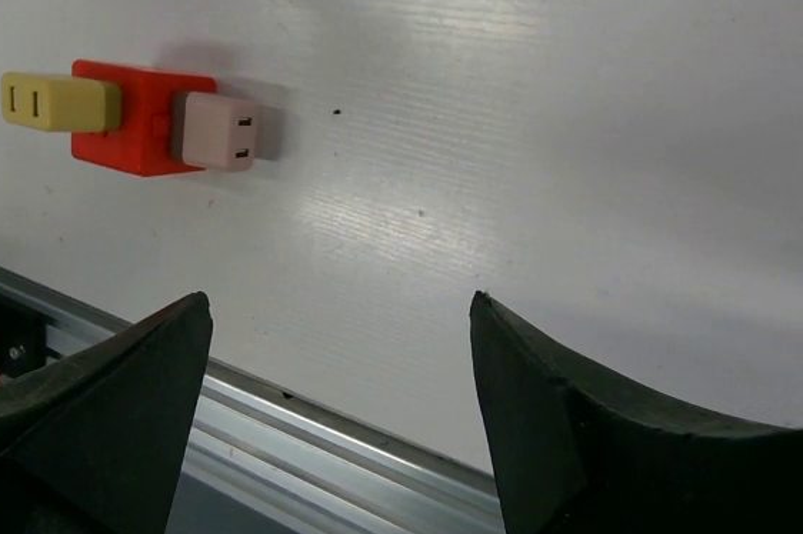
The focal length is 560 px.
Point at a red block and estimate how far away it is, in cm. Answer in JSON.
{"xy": [135, 147], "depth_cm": 31.0}
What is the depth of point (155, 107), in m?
0.309
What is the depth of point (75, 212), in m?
0.432
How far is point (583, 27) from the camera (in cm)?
25.3
